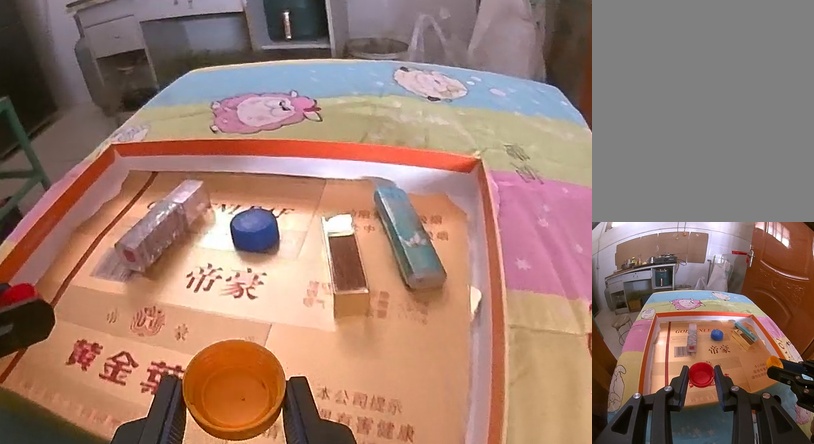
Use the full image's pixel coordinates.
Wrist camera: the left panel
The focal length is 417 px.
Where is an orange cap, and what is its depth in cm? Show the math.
Position in the image: (233, 389)
Opposite edges: (222, 439), (244, 340)
Span in pixels = sqrt((244 - 222)**2 + (439 - 340)**2) = 101 px
Physical span ~ 3.1 cm
Distance from the camera = focal length * physical span / span in pixels = 417 * 3.1 / 101 = 12.8 cm
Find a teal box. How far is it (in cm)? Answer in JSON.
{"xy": [410, 237], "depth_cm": 22.2}
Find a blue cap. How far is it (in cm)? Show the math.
Position in the image: (253, 232)
Opposite edges: (229, 230), (278, 230)
Span in pixels = 278 - 229 = 49 px
Physical span ~ 3.0 cm
Distance from the camera = focal length * physical span / span in pixels = 417 * 3.0 / 49 = 25.5 cm
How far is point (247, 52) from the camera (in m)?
1.696
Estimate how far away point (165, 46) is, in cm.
171.1
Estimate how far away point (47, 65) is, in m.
2.370
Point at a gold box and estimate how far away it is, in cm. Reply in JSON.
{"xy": [344, 272], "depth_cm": 20.4}
